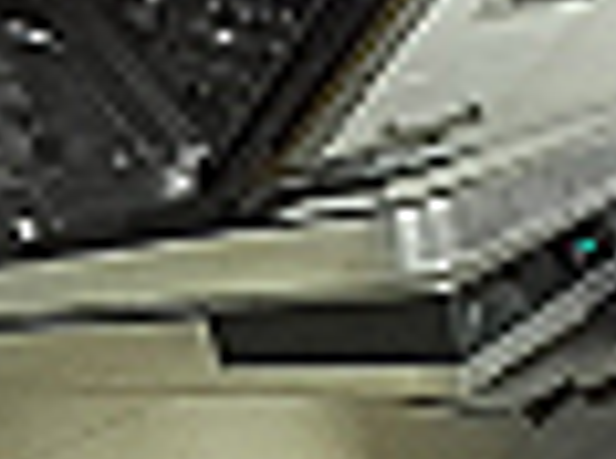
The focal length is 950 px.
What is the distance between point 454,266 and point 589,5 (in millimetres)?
1107

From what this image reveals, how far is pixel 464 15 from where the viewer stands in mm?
1059

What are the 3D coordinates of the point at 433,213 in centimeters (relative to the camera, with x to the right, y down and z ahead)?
(5.2, -0.6, 40.5)

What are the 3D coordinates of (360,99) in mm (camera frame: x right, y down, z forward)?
(58, -146, 1104)

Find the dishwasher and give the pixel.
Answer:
[161,15]

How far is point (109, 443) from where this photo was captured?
1159 millimetres

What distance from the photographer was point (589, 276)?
523 mm

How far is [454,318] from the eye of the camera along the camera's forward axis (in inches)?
16.35

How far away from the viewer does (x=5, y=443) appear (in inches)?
42.39

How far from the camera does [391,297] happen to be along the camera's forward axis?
1.371 feet

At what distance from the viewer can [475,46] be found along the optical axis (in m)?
1.130

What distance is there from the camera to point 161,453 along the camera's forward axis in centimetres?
119.5
